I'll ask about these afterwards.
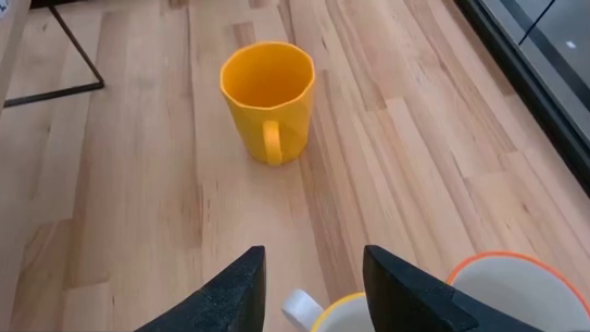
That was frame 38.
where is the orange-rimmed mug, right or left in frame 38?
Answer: Right.
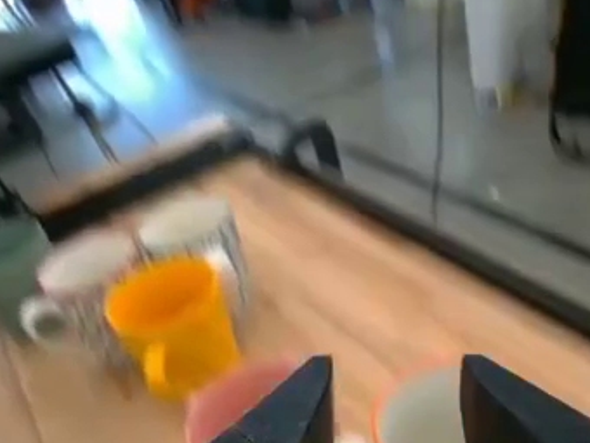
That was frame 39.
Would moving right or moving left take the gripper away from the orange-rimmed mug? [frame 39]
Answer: Right.
